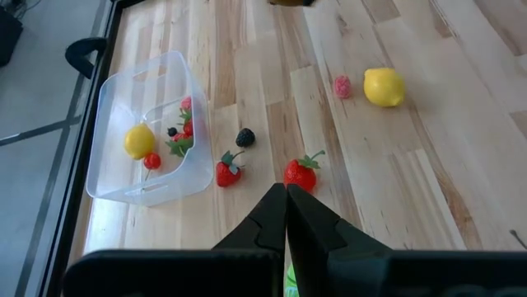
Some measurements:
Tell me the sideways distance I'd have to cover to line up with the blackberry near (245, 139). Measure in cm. Left by 3.7 cm.
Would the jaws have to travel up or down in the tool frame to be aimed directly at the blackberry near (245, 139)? Down.
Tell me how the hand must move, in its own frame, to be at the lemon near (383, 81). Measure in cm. Right by 12.7 cm, up by 2.6 cm, forward by 22.4 cm.
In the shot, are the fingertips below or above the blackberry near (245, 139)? Below.
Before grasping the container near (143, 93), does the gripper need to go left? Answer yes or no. Yes.
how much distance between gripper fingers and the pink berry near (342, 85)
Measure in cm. 26.8 cm.
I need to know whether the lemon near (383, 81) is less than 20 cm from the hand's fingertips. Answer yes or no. No.
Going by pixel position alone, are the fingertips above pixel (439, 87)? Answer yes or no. No.
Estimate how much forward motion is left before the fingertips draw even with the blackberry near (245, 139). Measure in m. 0.238 m.
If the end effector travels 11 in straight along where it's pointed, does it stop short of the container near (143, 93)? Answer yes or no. Yes.
